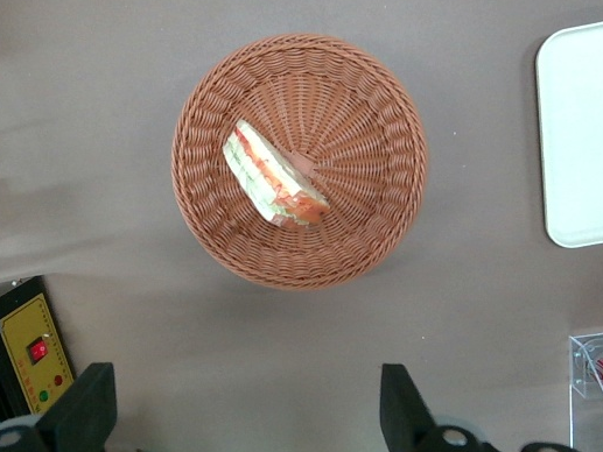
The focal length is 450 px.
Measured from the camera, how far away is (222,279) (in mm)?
611

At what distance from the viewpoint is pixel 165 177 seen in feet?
1.90

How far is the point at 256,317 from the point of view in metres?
0.62

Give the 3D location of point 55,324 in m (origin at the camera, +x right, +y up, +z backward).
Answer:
(-0.349, -0.140, -0.626)

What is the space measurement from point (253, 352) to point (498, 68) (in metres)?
0.48

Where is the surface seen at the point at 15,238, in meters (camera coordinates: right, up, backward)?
(-0.389, -0.017, -0.599)

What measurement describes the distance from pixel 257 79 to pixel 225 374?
40.5cm

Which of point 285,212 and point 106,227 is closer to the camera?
point 285,212

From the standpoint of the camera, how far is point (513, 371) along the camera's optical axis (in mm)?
638

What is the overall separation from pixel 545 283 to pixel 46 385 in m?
0.67

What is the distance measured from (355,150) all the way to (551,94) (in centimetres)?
24.5

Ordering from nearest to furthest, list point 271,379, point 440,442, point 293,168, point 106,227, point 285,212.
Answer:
1. point 440,442
2. point 285,212
3. point 293,168
4. point 106,227
5. point 271,379

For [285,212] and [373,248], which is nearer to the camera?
[285,212]

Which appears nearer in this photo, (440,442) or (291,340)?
(440,442)

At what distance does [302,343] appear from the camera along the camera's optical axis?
631 mm

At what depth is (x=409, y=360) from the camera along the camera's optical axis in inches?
25.00

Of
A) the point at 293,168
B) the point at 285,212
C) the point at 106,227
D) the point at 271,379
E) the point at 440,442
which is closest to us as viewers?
the point at 440,442

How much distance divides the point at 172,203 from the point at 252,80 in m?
0.19

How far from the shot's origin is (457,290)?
24.10 inches

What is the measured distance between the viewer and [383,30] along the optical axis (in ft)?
1.77

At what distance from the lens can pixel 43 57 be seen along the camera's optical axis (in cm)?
54.8

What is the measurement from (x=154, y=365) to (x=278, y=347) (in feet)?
0.59

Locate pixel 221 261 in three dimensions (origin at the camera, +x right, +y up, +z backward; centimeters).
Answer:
(-9.8, -4.3, -54.5)
